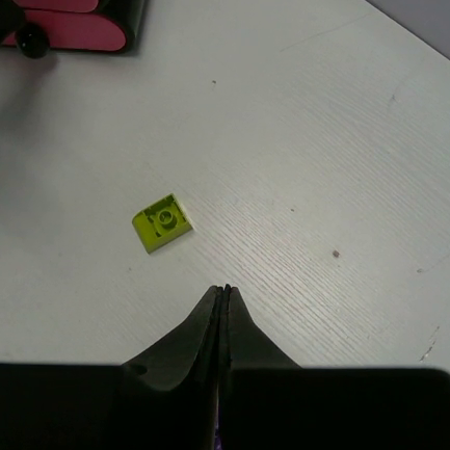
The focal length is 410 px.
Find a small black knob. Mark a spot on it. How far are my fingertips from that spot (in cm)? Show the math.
Where the fingertips would meet: at (224, 296), depth ~ 14.9 cm
Small black knob: at (31, 40), depth ~ 38.3 cm
Forward = object depth - fingertip depth = 38.3 - 14.9 = 23.4 cm
Right of the fingertips ~ -19.3 cm
Down from the fingertips ~ -21.8 cm
Distance = sqrt(forward**2 + right**2 + down**2) = sqrt(23.4**2 + (-19.3)**2 + (-21.8)**2) = 37.4 cm
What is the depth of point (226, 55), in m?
0.410
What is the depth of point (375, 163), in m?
0.376
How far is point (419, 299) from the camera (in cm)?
34.9
